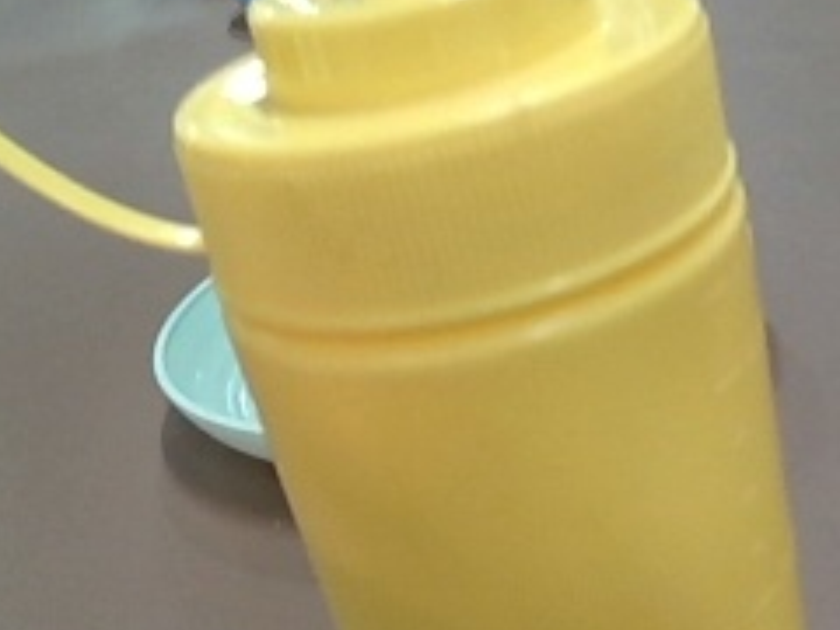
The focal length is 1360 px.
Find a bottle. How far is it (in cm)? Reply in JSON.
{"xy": [467, 194], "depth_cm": 12.9}
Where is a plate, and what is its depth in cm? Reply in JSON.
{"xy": [194, 362], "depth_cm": 45.5}
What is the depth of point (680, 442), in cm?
14.8
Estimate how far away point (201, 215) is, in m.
0.15
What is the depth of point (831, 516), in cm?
33.9
